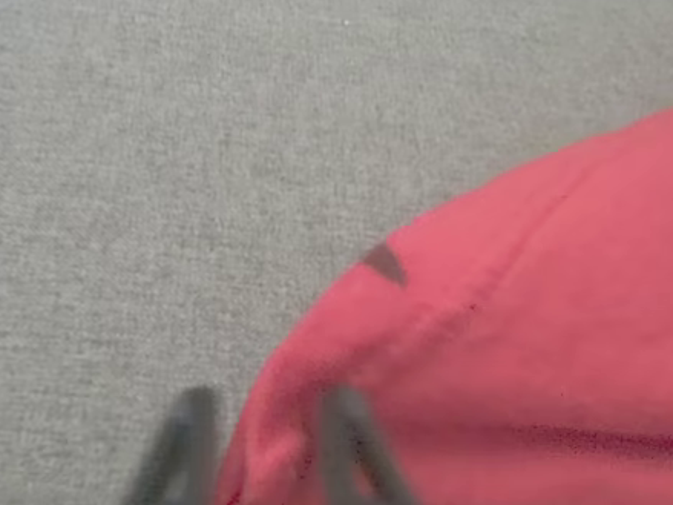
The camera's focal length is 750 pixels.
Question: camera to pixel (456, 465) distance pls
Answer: approx. 0.116 metres

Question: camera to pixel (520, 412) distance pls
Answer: approx. 0.115 metres

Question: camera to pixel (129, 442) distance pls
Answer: approx. 0.118 metres

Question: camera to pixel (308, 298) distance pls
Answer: approx. 0.146 metres

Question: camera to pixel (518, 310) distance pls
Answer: approx. 0.117 metres

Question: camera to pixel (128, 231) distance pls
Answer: approx. 0.149 metres

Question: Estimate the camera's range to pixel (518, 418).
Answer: approx. 0.116 metres

